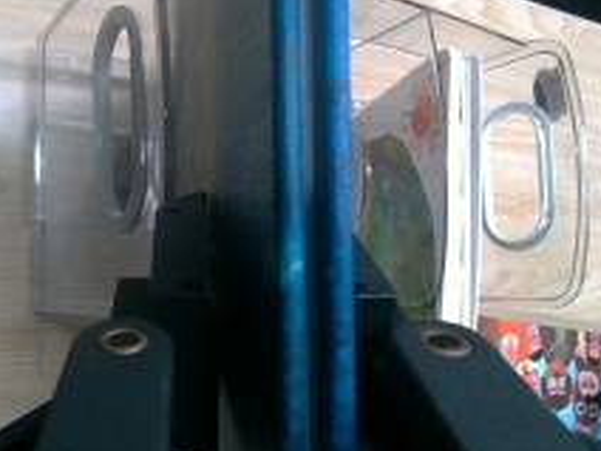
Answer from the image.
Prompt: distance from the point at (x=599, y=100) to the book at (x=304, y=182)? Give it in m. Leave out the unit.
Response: 0.681

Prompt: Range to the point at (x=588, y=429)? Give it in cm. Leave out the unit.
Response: 56.4

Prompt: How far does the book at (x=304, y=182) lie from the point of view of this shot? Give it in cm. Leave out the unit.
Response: 6.9

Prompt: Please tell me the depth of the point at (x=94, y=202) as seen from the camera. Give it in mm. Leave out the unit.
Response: 323

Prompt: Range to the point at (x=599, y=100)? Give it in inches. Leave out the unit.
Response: 26.6

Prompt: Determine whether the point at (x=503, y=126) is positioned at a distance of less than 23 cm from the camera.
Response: No.

